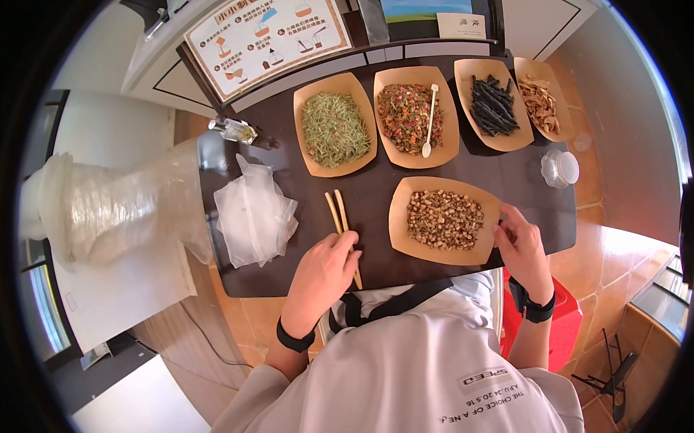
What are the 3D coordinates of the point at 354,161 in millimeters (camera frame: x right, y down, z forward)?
(11, -87, 345)

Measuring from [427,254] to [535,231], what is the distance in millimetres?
170

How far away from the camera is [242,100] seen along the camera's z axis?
1.402 feet

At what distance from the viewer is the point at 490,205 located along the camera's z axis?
29.0cm

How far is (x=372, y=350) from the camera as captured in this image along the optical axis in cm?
23.7

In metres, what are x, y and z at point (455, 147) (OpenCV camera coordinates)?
(0.158, -0.105, 0.290)

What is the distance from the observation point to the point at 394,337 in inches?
9.84

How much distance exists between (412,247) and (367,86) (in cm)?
26.3

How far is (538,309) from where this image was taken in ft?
0.65

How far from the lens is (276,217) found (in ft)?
1.18

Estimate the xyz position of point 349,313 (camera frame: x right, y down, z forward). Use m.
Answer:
(0.004, 0.178, 0.385)

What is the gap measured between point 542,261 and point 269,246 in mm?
422

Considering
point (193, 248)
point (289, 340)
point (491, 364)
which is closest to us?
point (491, 364)

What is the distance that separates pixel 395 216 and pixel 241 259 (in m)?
0.28

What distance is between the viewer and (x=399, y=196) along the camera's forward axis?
1.061ft

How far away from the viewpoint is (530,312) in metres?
0.21

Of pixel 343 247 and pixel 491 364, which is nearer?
pixel 491 364

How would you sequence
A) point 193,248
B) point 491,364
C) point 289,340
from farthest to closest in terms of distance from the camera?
point 193,248
point 289,340
point 491,364

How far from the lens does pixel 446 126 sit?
0.31 meters

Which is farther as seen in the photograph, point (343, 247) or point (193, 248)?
point (193, 248)

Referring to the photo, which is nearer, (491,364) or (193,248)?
(491,364)

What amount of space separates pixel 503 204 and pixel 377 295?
10.23 inches

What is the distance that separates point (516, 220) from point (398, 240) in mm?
180
